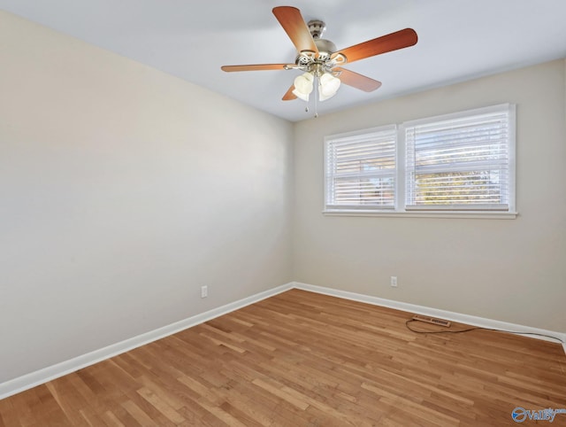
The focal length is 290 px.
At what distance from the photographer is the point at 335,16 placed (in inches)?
78.0

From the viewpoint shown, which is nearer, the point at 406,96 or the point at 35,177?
the point at 35,177

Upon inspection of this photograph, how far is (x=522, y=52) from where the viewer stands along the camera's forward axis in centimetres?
247

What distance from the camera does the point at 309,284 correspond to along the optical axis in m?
4.32

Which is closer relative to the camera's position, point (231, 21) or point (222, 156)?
point (231, 21)

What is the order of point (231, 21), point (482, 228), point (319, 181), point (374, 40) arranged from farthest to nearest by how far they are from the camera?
point (319, 181), point (482, 228), point (231, 21), point (374, 40)

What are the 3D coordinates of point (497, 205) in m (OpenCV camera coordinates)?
(2.12, -0.08, 2.89)

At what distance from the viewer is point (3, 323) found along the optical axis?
6.38 ft

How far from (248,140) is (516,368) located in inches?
134

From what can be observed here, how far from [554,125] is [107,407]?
4149 mm

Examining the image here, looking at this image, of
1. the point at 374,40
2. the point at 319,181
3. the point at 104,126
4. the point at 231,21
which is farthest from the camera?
the point at 319,181

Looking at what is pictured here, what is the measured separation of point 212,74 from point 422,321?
3.33 metres

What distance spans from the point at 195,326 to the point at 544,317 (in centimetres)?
335

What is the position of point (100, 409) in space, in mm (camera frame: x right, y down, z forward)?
(-1129, 1211, 1809)

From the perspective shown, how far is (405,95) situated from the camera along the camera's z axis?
3.41 m

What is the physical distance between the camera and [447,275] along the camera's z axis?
319 cm

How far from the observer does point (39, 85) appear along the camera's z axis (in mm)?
2084

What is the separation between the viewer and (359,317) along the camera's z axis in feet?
10.7

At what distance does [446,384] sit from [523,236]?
5.51ft

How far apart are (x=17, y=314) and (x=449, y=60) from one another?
12.9 feet

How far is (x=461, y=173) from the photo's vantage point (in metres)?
3.08

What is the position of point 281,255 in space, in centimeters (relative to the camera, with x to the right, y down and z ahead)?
(-2, 62, 429)
